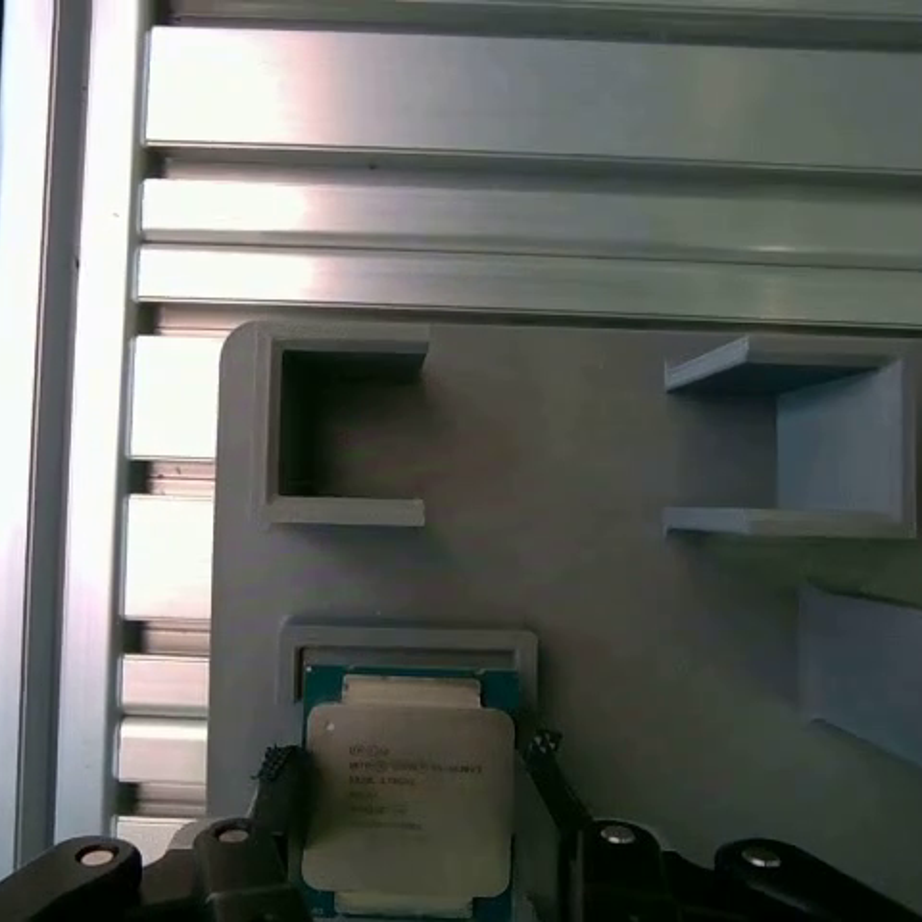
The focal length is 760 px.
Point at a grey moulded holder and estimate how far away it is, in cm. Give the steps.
Pixel: (846, 408)
Edge pixels: (790, 350), (790, 536)
Apparent span = 536 - 350 = 186 px
Real span ≈ 3.6 cm
Depth = focal length · real span / apparent span = 760 · 3.6 / 186 = 14.7 cm
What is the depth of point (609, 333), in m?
0.18
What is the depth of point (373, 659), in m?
0.17
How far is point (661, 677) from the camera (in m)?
0.18
